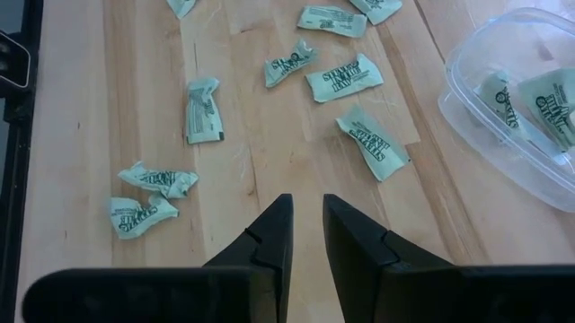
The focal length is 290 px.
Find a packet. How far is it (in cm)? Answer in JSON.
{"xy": [340, 82], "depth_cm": 24.2}
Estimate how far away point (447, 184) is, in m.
0.214
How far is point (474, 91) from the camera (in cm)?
23.5
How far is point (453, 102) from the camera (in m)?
0.234
